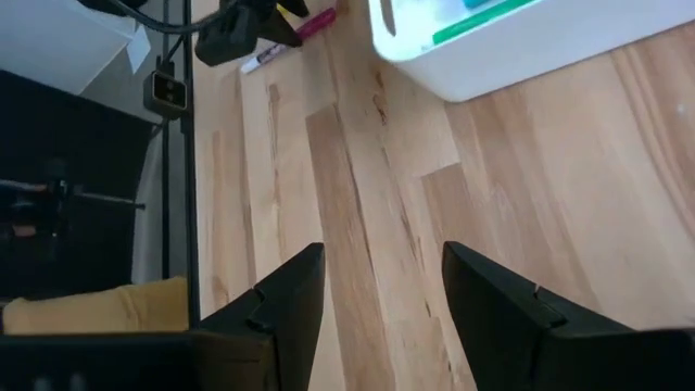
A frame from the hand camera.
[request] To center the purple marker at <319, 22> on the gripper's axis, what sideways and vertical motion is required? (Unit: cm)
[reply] left by 4.6, up by 9.4
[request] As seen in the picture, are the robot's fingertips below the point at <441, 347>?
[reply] no
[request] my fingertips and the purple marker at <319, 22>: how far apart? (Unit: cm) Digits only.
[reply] 31.5
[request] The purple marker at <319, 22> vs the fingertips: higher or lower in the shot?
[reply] higher
